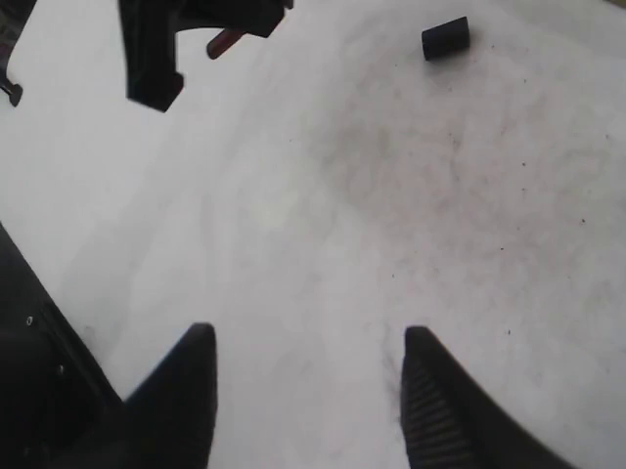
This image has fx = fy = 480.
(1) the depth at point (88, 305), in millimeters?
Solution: It's roughly 448 millimeters from the lens.
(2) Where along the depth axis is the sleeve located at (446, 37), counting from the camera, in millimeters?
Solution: I'd estimate 326 millimeters.
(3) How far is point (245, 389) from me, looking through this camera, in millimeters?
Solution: Roughly 356 millimeters.
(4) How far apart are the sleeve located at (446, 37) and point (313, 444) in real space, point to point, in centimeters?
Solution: Roughly 28.7 centimeters.
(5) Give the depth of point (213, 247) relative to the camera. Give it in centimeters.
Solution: Looks like 39.4 centimeters.
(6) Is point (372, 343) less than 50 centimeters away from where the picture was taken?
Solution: yes
